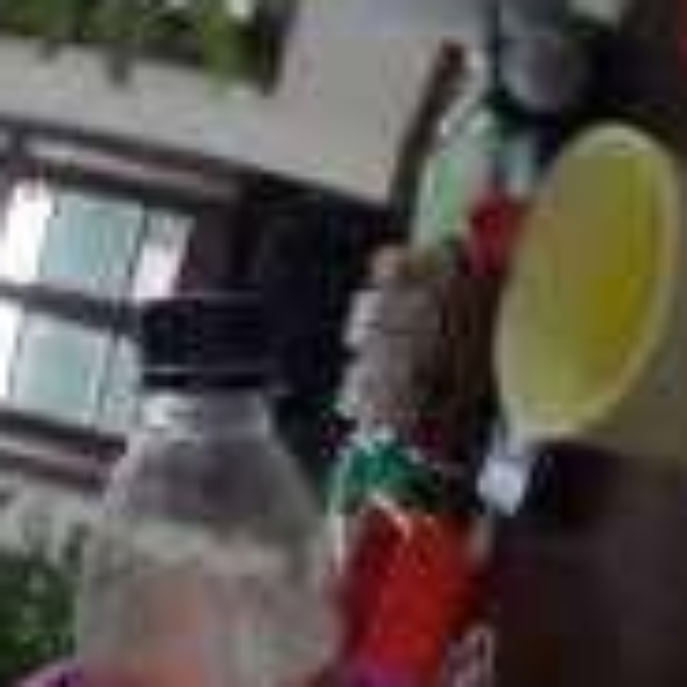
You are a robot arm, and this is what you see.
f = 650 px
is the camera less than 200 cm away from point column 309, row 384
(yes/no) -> Yes
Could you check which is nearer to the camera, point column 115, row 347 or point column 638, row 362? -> Point column 638, row 362
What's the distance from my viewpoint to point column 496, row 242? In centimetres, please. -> 23.1 cm
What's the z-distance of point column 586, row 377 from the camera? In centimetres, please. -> 21.2 cm
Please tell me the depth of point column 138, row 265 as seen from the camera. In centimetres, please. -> 359.1 cm
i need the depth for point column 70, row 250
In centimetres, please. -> 350.6 cm
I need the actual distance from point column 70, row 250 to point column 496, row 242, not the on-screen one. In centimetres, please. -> 368.3 cm
